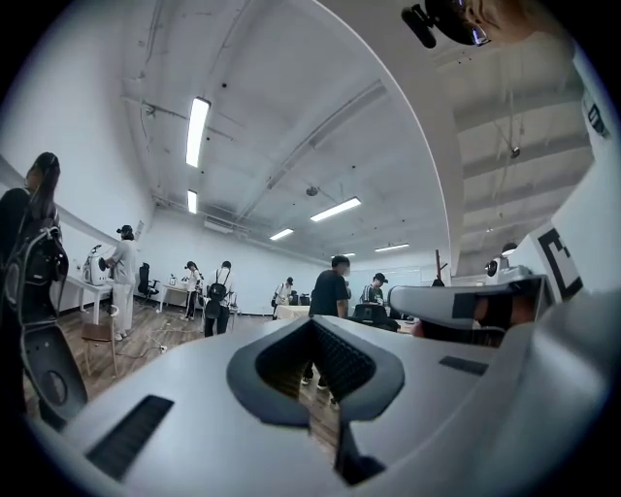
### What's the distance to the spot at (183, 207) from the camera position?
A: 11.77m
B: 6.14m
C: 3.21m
C

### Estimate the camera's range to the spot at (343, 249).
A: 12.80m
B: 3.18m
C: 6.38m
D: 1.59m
C

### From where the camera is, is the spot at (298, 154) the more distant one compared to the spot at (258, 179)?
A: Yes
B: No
B

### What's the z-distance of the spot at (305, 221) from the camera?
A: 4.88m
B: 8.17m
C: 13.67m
A

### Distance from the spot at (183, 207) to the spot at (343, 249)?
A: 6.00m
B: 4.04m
A

